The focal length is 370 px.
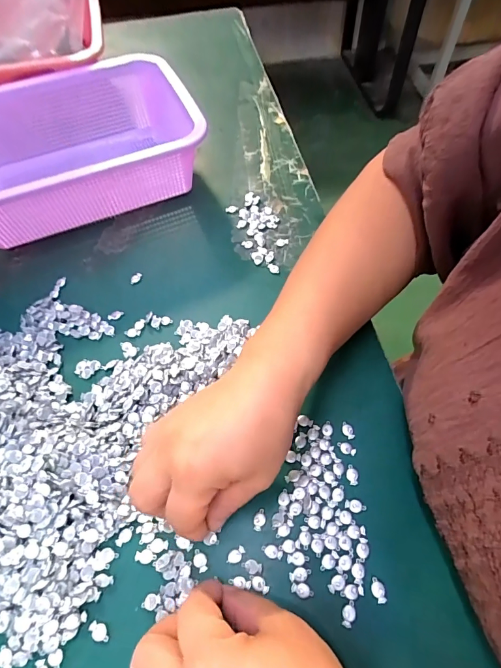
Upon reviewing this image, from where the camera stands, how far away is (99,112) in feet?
1.541

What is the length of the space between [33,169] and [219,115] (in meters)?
0.241

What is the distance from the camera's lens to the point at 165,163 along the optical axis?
15.09 inches

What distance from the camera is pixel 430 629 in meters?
0.206

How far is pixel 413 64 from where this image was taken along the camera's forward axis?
194.0 cm

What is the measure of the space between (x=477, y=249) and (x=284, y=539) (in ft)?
0.702

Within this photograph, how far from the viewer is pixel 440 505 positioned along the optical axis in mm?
211

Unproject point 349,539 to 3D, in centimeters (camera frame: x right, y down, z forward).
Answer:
(6.7, 13.9, 23.6)

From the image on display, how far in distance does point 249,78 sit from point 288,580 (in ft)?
2.021

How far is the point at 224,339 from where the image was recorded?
32.2 cm

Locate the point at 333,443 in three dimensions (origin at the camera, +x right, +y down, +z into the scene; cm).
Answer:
(6.3, 8.5, 27.4)

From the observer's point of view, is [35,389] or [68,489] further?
[35,389]

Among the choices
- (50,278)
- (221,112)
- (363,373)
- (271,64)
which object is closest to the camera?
(363,373)

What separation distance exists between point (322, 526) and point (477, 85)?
0.281 m

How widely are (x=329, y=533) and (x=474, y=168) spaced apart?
0.242 meters

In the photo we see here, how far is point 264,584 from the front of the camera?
22.7 cm

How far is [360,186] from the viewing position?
289 millimetres

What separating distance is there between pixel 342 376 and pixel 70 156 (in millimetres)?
427

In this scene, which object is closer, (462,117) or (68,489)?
(462,117)

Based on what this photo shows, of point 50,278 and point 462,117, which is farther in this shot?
point 50,278

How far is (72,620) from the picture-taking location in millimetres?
222

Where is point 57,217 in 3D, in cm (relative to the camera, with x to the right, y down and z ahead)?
(-19.1, -11.3, 39.5)

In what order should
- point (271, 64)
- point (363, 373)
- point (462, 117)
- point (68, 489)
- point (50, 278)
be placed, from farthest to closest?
point (271, 64)
point (50, 278)
point (363, 373)
point (68, 489)
point (462, 117)
